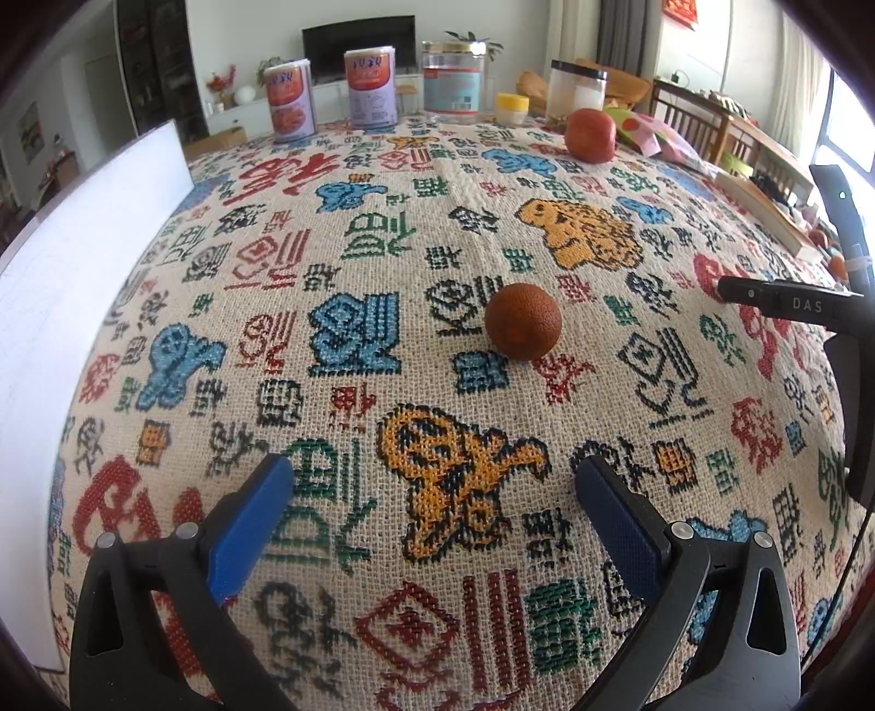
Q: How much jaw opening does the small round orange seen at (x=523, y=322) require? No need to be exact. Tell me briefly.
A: About 3 cm.
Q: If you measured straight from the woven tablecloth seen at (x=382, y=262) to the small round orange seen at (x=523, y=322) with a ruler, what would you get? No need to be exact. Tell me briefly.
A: Around 9 cm.
